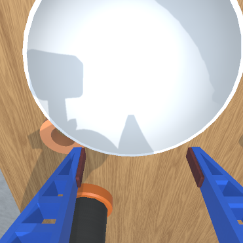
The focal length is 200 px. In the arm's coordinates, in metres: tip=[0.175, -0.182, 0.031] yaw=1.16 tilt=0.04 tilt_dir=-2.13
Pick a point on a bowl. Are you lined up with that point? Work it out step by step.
Bowl: pixel (134, 53)
Where the gripper would land: (131, 71)
Offset right in the picture ≈ 0.002 m
Offset up in the picture ≈ 0.020 m
Picture right, in the arm's axes = (cos(yaw), sin(yaw)) = (cos(1.16), sin(1.16)) = (0.399, 0.917)
Picture up, in the arm's axes = (-sin(yaw), cos(yaw)) = (-0.917, 0.399)
Move = offset right × picture right + offset up × picture up = 0.002 × (0.399, 0.917) + 0.020 × (-0.917, 0.399) = (-0.018, 0.010) m
Target = tip + move = (0.175, -0.182) + (-0.018, 0.010) = (0.157, -0.172) m
Length of the move = √((-0.018)² + 0.010²) = 0.021 m
Lined up (within 0.02 m)? 0.021 ≥ 0.02, so no
